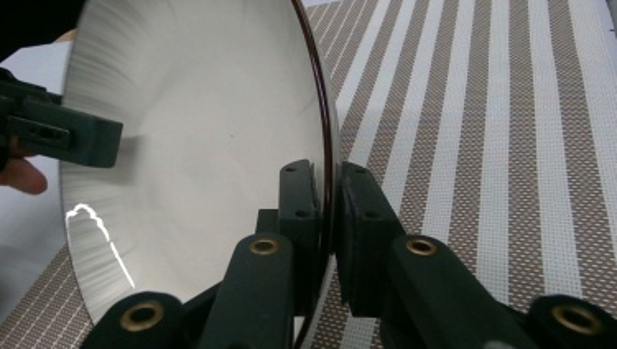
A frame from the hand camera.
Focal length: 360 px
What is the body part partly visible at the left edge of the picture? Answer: It is a person's finger.
Can you see whether the surface at (492, 183) or the surface at (594, 288) is farther from the camera? Answer: the surface at (492, 183)
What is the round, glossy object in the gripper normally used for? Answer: Serving food
From the viewpoint of this shot, is the plate at (194, 134) under 5 in away? (yes/no) Answer: no
Say the depth of the surface at (25, 335). Answer: 7.3 in
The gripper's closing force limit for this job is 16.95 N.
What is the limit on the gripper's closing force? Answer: The closing force limit is 16.95 N.
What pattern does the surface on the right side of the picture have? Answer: Brown and white stripes
